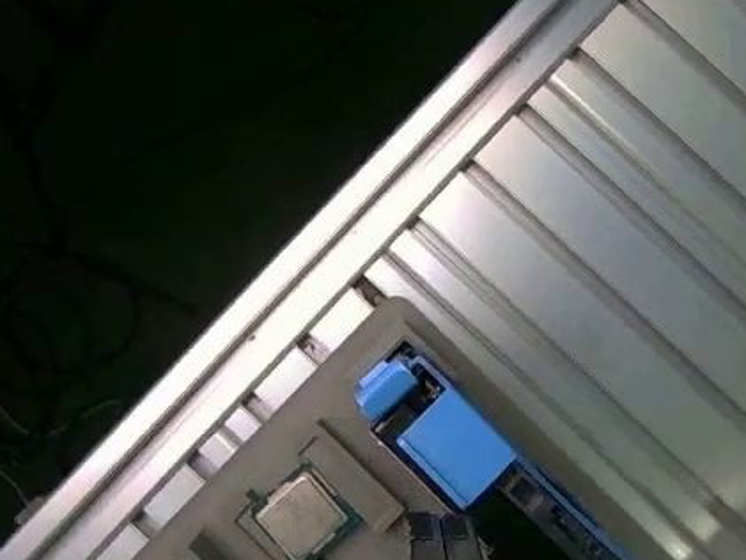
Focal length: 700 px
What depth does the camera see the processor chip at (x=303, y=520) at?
About 32.3 cm.

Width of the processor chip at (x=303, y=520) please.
roughly 3.4 cm

